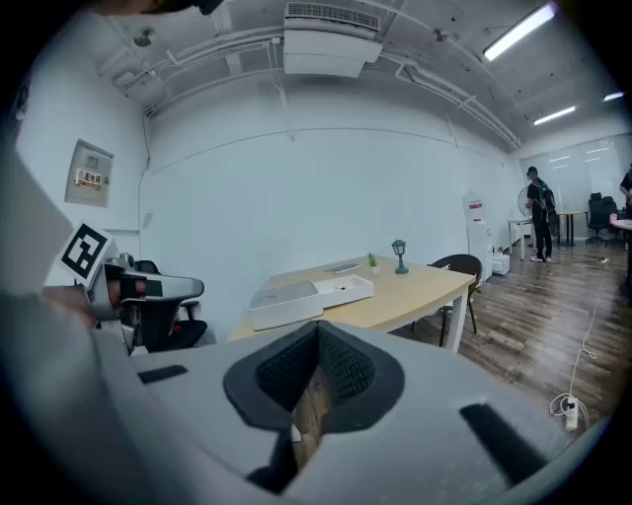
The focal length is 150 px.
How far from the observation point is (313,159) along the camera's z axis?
1.37 metres

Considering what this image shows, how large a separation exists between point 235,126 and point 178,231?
127.7 cm

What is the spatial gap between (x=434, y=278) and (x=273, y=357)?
779 mm

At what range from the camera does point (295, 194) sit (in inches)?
53.23

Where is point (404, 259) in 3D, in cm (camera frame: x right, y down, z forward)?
(97.6, 12.0, 153.3)

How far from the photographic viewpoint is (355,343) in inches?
2.59

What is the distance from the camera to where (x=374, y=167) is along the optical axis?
4.781 feet

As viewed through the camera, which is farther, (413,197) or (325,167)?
(413,197)

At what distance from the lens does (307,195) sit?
1.37 metres

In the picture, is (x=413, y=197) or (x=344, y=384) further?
(x=413, y=197)

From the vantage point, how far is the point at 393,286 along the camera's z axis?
2.068ft

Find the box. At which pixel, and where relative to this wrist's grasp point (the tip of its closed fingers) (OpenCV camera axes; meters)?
[309, 295], offset (-0.020, 0.110, 0.406)

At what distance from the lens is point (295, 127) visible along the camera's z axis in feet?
4.37

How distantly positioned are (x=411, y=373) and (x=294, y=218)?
1.38m

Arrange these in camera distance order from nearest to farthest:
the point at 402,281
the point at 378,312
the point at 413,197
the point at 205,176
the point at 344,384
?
the point at 344,384 < the point at 378,312 < the point at 402,281 < the point at 205,176 < the point at 413,197

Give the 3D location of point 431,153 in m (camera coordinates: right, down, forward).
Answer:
(1.594, -1.347, 1.576)

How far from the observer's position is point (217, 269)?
1.28 meters

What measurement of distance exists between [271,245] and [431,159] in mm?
2340
